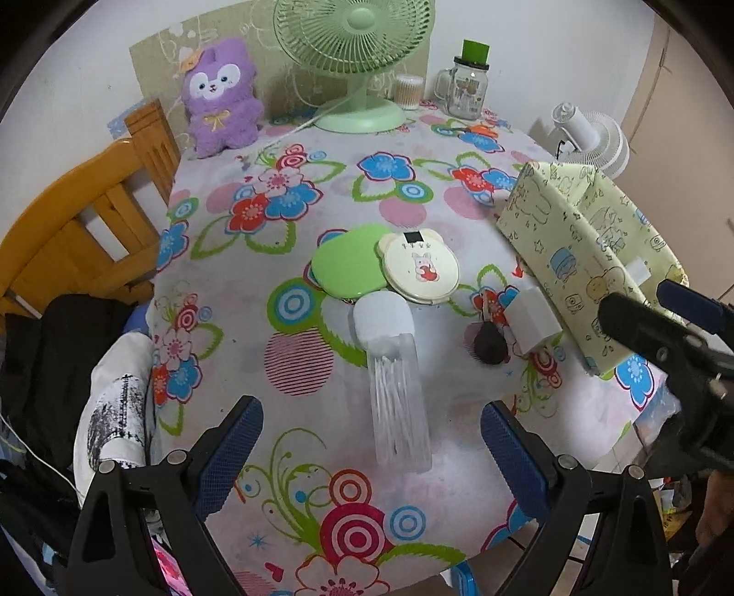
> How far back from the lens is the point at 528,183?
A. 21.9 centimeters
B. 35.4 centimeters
A
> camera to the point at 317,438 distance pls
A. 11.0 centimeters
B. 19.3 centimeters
B
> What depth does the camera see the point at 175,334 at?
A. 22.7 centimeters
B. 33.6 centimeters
A
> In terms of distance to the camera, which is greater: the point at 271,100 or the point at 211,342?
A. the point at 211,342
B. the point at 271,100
B
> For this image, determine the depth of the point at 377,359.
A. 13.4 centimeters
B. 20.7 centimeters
B
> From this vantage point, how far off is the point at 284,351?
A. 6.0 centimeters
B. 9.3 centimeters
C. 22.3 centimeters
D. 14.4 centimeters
C
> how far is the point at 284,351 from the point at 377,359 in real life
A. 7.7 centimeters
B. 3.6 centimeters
A
